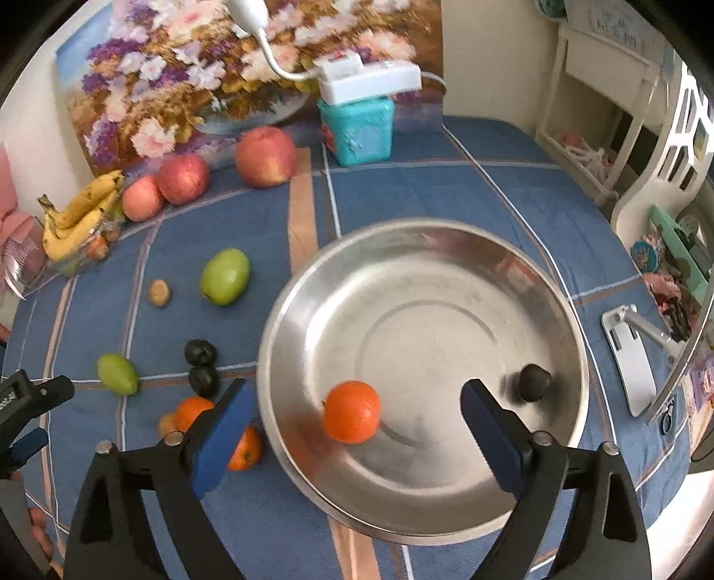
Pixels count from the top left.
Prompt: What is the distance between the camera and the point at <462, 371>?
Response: 18.2cm

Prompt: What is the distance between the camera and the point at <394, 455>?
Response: 15.8cm

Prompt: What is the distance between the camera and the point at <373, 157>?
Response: 29.9cm

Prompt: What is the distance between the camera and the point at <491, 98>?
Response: 34.6cm

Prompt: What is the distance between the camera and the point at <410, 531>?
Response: 11.0cm

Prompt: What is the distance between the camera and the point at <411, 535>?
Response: 10.7cm

